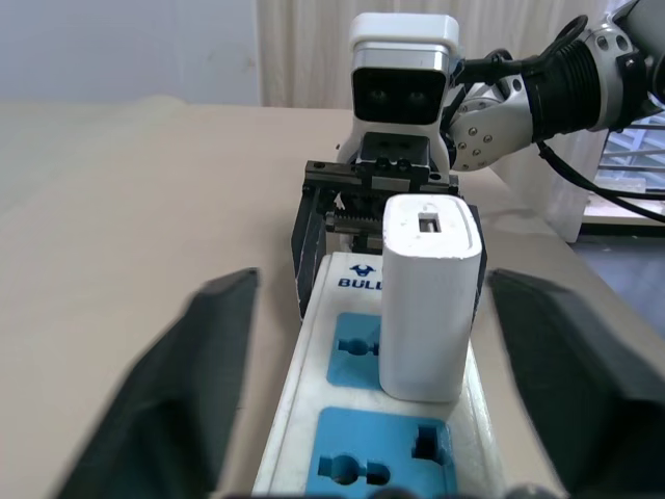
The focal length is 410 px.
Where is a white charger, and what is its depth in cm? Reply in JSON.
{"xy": [431, 301], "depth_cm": 10.1}
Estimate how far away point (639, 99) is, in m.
0.246
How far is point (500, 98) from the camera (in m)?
0.258
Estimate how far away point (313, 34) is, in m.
1.056
